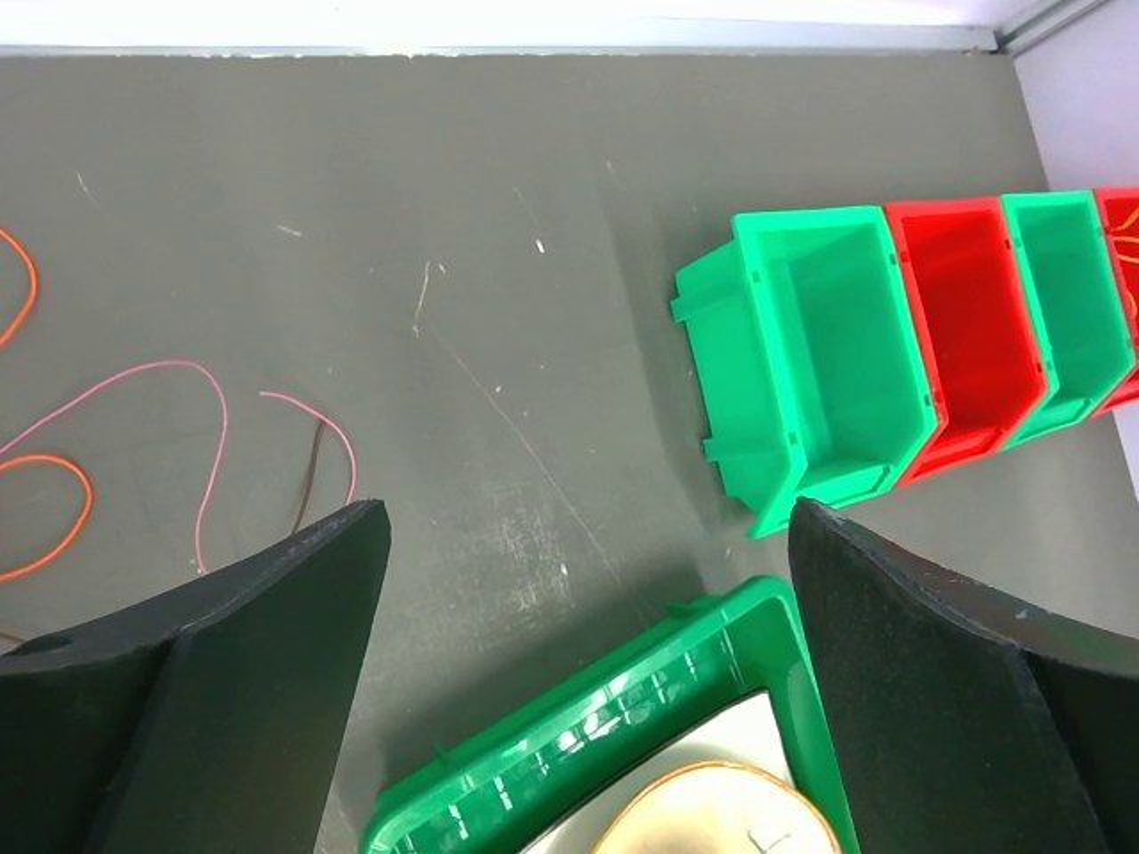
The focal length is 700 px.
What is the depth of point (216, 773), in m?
0.08
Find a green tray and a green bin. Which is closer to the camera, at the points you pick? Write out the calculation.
Green tray: pixel (792, 312), depth ≈ 48.3 cm
Green bin: pixel (1054, 226), depth ≈ 54.5 cm
Compare the depths: 48.3 < 54.5
Closer to the camera: green tray
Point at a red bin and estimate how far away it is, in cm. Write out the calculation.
Location: (954, 249)
Edges: (961, 201), (974, 459)
Apparent size = √((974 − 961)² + (459 − 201)²) = 258 px
True size ≈ 18.0 cm
Depth = focal length × true size / apparent size = 700 × 18.0 / 258 = 48.8 cm
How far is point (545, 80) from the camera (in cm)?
42.2
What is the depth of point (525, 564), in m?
0.38
